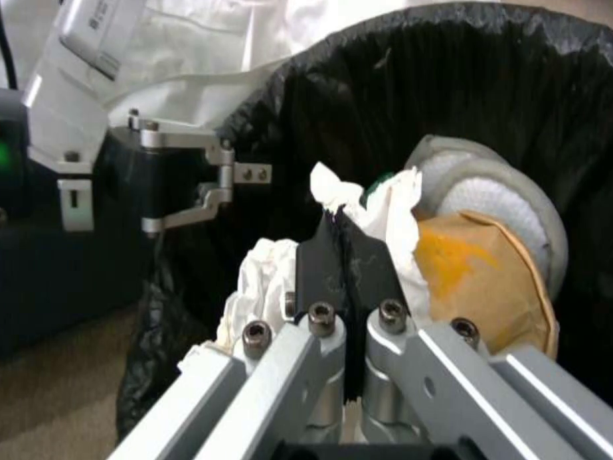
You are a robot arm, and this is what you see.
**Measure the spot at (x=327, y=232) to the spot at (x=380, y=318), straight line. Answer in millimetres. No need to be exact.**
45

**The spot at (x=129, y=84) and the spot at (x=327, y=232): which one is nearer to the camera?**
spot at (x=327, y=232)

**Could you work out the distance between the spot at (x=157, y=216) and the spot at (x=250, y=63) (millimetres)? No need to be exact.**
140

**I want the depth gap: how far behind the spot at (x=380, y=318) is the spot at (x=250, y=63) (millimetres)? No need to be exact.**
196

